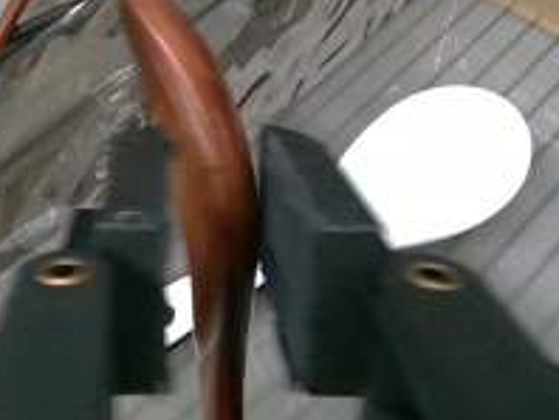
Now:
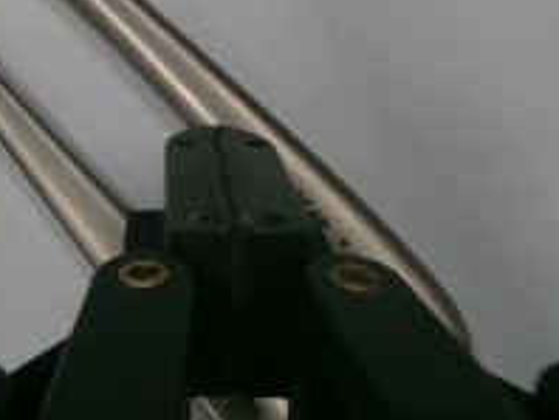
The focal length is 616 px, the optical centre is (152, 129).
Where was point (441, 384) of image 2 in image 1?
on the gripper
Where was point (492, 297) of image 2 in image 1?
out of view
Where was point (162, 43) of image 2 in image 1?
out of view
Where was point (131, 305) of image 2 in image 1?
on the gripper
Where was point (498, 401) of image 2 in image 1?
on the gripper
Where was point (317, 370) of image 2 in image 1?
on the gripper
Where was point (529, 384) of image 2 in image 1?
on the gripper
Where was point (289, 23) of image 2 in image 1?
out of view
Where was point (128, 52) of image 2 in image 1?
out of view
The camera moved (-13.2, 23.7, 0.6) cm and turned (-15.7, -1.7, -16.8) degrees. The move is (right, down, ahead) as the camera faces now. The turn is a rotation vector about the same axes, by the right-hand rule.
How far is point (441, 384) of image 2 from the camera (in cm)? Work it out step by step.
In image 1: it moves with the camera, so can't triangulate
Depth by eye ≈ 5.3 cm
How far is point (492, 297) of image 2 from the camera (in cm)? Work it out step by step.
In image 1: out of view, so can't triangulate
Depth by eye ≈ 10.3 cm
